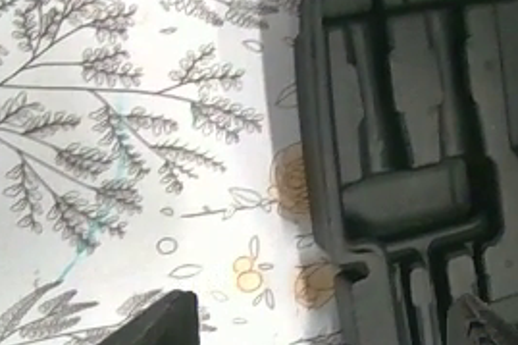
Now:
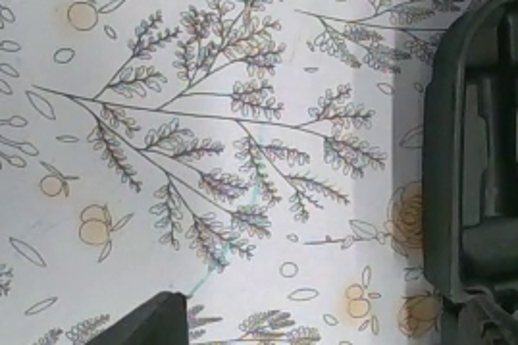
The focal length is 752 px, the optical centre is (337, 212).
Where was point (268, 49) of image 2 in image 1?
[118, 11]
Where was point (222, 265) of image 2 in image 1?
[92, 245]
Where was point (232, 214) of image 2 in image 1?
[96, 191]
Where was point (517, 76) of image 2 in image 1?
[387, 19]
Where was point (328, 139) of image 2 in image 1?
[195, 104]
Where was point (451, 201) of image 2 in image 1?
[324, 155]
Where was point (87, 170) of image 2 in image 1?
out of view
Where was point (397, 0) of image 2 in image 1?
out of view
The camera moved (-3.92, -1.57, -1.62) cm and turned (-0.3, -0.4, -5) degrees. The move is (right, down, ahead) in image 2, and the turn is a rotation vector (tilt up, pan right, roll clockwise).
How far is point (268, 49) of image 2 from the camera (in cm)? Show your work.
In image 1: (118, 11)
Lens distortion: small
With the camera's turn undone = (118, 11) rotated by (0.3, 0.4, 5) degrees = (142, -11)
Shift in x = 142 − 268 = -126 px
Pixels from centre = 142 − 337 = -195 px
Depth = (focal length × move right − pixels from centre × move ahead) ÷ shift = (752 × (-3.92) − (-195) × (-1.62)) ÷ (-126) = (-2947.84 − 315.9) ÷ (-126) = -3263.74 ÷ (-126) = 25.9 cm
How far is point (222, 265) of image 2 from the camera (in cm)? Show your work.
In image 1: (92, 245)
Lens distortion: small
With the camera's turn undone = (92, 245) rotated by (0.3, 0.4, 5) degrees = (96, 220)
Shift in x = 96 − 222 = -126 px
Pixels from centre = 96 − 337 = -241 px
Depth = (focal length × move right − pixels from centre × move ahead) ÷ shift = (752 × (-3.92) − (-241) × (-1.62)) ÷ (-126) = (-2947.84 − 390.42) ÷ (-126) = -3338.26 ÷ (-126) = 26.5 cm
